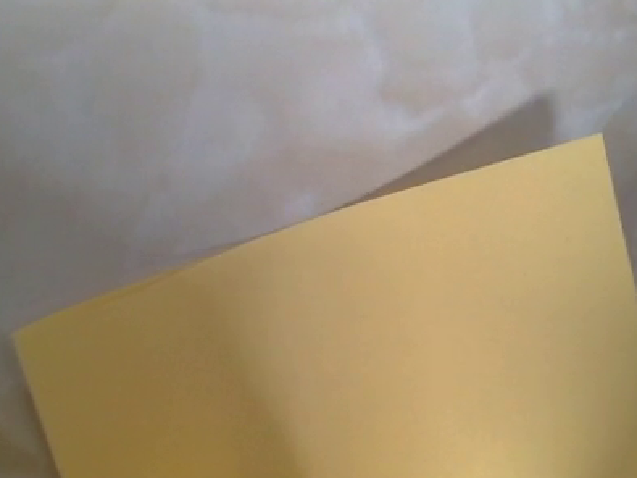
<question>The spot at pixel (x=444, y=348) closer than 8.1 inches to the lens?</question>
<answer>Yes.</answer>
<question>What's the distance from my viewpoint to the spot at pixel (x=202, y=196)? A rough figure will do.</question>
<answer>Depth: 3 inches.</answer>
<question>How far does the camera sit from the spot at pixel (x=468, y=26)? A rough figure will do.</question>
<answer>Close to 4 inches.</answer>
